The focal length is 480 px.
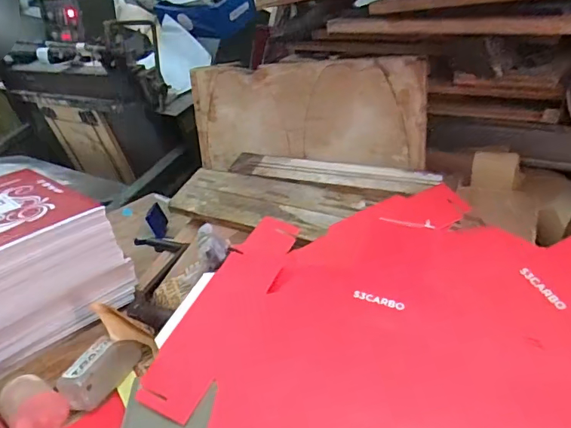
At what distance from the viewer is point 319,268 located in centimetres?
66.0

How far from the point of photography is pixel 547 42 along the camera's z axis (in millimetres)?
688

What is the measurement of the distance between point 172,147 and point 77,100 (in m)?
0.417

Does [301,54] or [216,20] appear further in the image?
[216,20]

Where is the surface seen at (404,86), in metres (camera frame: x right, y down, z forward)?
(0.190, -0.204, 0.772)

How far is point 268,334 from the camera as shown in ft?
1.993

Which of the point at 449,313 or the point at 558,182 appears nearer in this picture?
the point at 449,313

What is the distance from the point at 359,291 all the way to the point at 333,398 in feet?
0.464

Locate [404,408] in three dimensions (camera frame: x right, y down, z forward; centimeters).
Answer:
(12.7, 20.9, 51.8)

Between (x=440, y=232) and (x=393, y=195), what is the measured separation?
9.8 cm

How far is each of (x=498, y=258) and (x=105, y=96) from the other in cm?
118.8

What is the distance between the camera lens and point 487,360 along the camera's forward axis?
21.09 inches

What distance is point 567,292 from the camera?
573 millimetres

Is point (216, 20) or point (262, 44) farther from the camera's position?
point (216, 20)

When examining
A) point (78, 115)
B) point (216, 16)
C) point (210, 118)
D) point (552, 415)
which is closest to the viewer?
point (552, 415)

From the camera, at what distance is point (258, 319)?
619mm

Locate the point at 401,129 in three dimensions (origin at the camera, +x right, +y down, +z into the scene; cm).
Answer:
(19.1, -14.0, 79.6)

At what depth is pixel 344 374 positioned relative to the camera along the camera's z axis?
0.559 metres

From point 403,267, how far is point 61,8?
1352 millimetres

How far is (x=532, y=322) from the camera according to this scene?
560mm

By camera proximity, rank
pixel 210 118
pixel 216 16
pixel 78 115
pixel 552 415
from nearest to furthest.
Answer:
pixel 552 415 → pixel 210 118 → pixel 216 16 → pixel 78 115

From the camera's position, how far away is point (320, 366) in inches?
22.58

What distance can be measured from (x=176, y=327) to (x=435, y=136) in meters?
0.533
